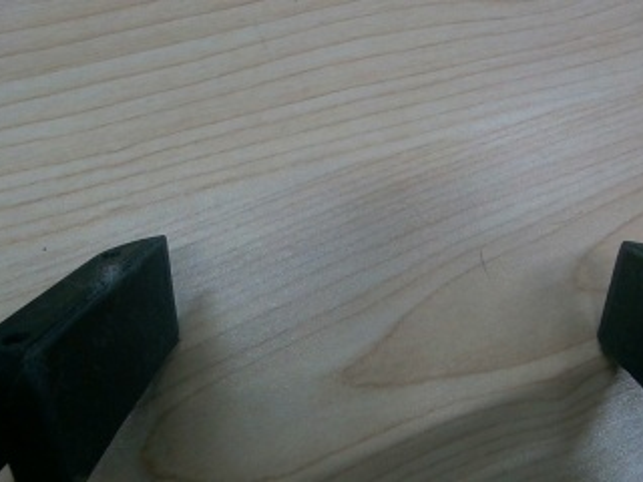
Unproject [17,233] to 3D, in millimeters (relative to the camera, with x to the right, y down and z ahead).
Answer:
(-75, -2, 112)

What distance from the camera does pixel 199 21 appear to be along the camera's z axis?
0.466ft

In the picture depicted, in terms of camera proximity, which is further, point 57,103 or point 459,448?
point 57,103

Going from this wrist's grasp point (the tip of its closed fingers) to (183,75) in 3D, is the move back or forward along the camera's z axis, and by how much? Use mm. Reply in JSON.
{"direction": "forward", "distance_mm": 20}

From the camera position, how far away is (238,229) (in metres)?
0.110

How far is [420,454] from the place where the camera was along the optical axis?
88 mm

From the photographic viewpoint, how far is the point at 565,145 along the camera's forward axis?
0.116 metres

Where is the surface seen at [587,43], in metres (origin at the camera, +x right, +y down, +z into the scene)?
(0.084, -0.062, 0.131)

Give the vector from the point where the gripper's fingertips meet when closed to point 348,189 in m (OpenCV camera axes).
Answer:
(-0.009, -0.021, 0.001)

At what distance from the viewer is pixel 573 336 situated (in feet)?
0.313

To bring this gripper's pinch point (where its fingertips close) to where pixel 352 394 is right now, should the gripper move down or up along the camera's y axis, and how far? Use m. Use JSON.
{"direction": "down", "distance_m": 0.025}

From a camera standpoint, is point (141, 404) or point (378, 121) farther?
point (378, 121)

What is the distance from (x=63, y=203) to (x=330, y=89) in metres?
0.078

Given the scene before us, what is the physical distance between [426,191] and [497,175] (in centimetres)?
2.0

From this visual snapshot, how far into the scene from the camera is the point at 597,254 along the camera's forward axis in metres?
0.103

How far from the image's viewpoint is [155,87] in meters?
0.131

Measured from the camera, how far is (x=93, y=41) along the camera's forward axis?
14.0cm

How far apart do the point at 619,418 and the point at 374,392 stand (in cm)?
5.2

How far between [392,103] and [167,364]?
0.296 feet

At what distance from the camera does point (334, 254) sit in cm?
10.6

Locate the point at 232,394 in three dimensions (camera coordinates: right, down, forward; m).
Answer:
(-0.019, 0.033, 0.094)

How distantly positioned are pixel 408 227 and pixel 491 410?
4.6 centimetres

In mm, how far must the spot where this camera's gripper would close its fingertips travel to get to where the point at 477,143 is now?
44

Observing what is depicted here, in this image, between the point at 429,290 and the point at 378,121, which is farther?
the point at 378,121

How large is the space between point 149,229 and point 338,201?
48 millimetres
